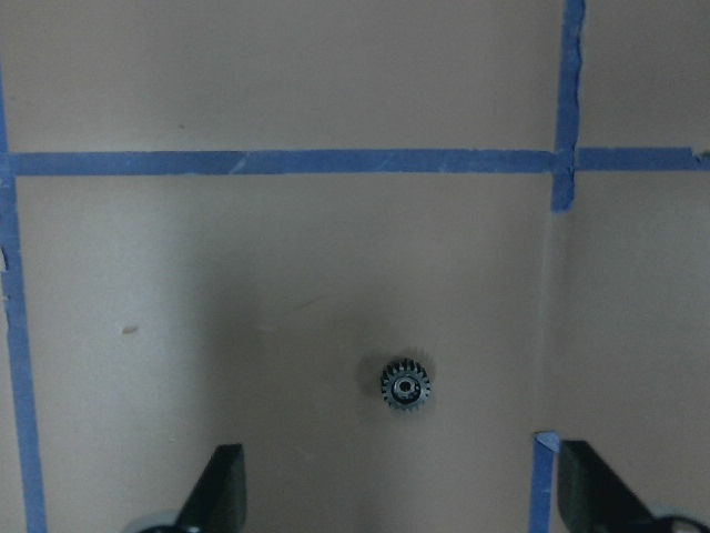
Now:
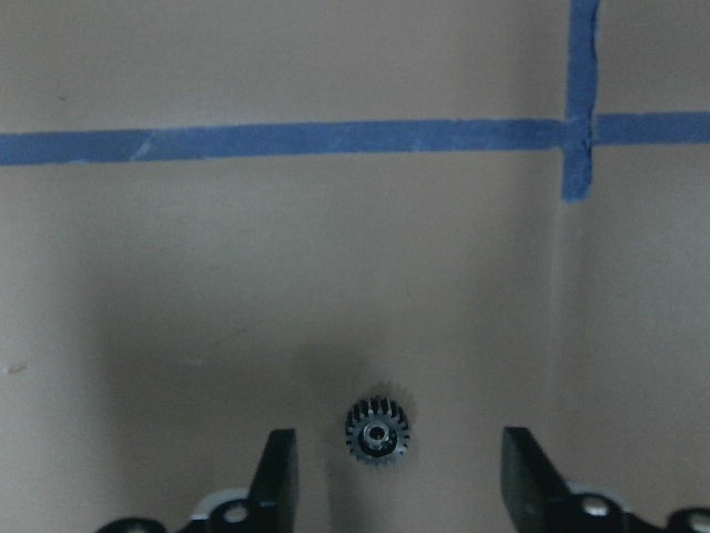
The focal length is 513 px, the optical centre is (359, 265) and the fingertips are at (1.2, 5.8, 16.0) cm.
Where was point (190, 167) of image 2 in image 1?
[272, 179]
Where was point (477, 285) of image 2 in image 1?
[485, 275]
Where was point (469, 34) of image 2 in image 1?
[484, 86]
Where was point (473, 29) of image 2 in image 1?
[486, 82]
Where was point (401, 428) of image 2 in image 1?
[424, 381]
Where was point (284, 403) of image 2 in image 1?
[335, 361]
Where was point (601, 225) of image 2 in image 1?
[581, 231]
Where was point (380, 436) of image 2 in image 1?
[407, 388]
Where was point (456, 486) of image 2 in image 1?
[465, 431]
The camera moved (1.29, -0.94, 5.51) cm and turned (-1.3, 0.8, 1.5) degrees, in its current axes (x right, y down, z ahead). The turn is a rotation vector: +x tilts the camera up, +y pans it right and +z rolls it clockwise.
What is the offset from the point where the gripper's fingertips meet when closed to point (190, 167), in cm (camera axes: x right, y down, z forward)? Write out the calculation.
In image 1: (272, 179)
Lens distortion: small
Corrected for the turn = (272, 179) rotated by (1.3, -0.8, -1.5) degrees = (262, 169)
Parallax in x = 262 − 190 = 72 px
Pixels from centre = 262 − 359 = -97 px
Depth = (focal length × move right − pixels from centre × move ahead) ÷ parallax = (513 × 1.29 − (-97) × 5.51) ÷ 72 = (661.77 − (-534.47)) ÷ 72 = 1196.24 ÷ 72 = 16.6 cm
Right of the camera = (x − centre x) × depth ÷ focal length = (190 − 359) × 16.6 ÷ 513 = -5.5 cm
Down from the camera = (y − centre y) × depth ÷ focal length = (167 − 265) × 16.6 ÷ 513 = -3.2 cm
From the fingertips = (right, down, depth) − fingertips = (-5.5, -3.2, 16.6) − (1.2, 5.8, 16.0) = (-6.7, -9.0, 0.6) cm
Between the fingers? no
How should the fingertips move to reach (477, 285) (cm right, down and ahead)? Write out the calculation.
In image 1: (485, 275)
Lens distortion: small
Corrected for the turn = (485, 275) rotated by (1.3, -0.8, -1.5) degrees = (477, 260)
Parallax in y = 260 − 285 = -25 px
Pixels from centre = 260 − 265 = -5 px
Depth = (focal length × move down − pixels from centre × move ahead) ÷ parallax = (513 × (-0.94) − (-5) × 5.51) ÷ (-25) = (-482.22 − (-27.55)) ÷ (-25) = -454.67 ÷ (-25) = 18.2 cm
Right of the camera = (x − centre x) × depth ÷ focal length = (477 − 359) × 18.2 ÷ 513 = 4.2 cm
Down from the camera = (y − centre y) × depth ÷ focal length = (285 − 265) × 18.2 ÷ 513 = 0.7 cm
From the fingertips = (right, down, depth) − fingertips = (4.2, 0.7, 18.2) − (1.2, 5.8, 16.0) = (3.0, -5.1, 2.2) cm
Between the fingers? no
